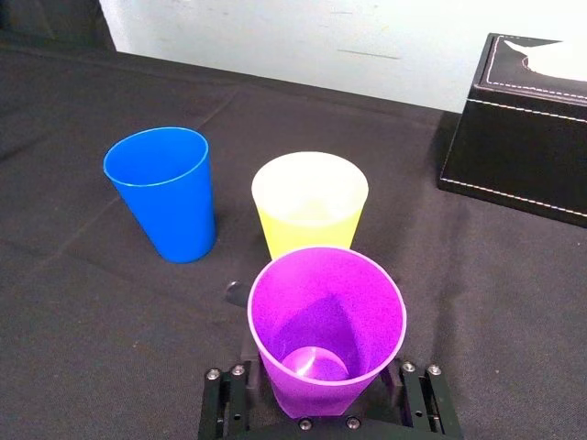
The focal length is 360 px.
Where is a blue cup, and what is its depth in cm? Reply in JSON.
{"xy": [162, 192], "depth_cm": 21.1}
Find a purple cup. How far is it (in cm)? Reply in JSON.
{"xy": [328, 330], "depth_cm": 19.0}
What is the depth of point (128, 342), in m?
0.224
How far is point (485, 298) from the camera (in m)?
0.244
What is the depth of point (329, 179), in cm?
22.3
